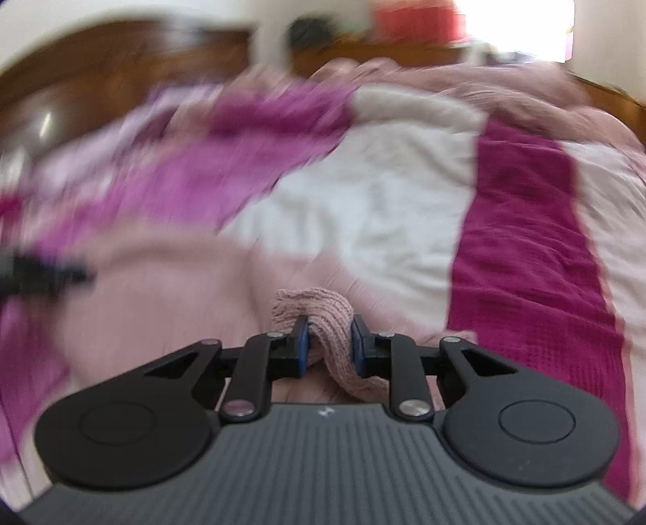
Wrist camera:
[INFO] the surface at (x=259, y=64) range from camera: 78.8 in
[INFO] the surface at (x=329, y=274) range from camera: 10.6 in
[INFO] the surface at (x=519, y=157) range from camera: 15.6 in
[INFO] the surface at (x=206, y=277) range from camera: 11.7 in
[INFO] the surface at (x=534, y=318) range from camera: 8.2 in
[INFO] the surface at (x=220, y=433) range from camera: 1.9 in
